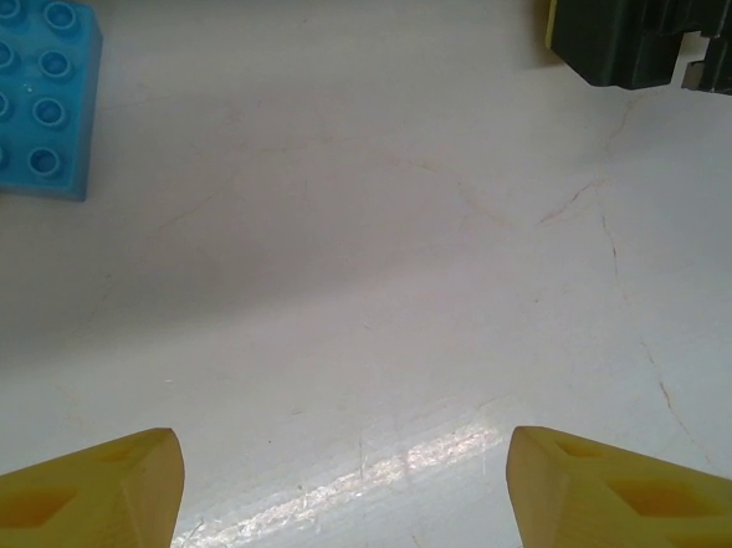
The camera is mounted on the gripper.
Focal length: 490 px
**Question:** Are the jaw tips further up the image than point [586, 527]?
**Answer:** Yes.

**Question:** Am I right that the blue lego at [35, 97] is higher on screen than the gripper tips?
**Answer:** Yes.

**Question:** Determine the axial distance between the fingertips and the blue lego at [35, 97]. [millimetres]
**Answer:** 96 mm.

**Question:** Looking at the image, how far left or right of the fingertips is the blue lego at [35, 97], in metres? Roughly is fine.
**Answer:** 0.10 m left.

